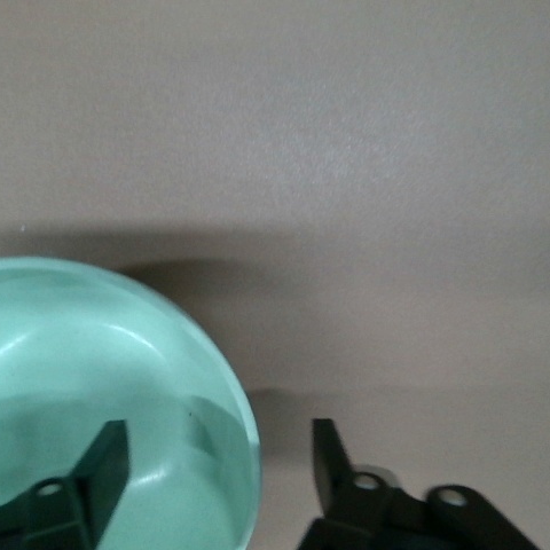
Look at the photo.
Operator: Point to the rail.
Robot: no rail in this image
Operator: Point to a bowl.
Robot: 17,367
